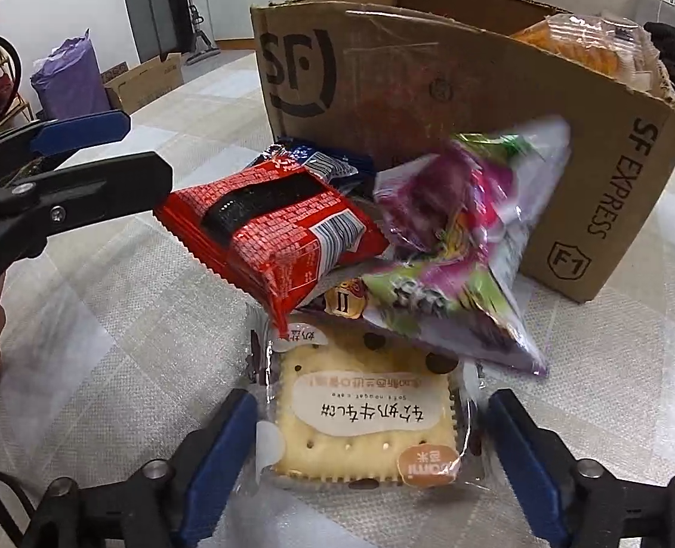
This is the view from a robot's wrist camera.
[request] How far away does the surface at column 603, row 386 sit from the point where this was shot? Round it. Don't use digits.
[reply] five inches
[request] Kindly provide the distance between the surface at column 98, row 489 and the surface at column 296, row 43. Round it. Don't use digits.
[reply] eight inches
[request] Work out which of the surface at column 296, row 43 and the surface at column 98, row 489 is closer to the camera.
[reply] the surface at column 98, row 489
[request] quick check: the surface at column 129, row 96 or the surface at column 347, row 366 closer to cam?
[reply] the surface at column 347, row 366
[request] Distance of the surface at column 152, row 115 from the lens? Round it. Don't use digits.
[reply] fourteen inches
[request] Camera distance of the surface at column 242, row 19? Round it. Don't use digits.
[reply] eighty-seven inches
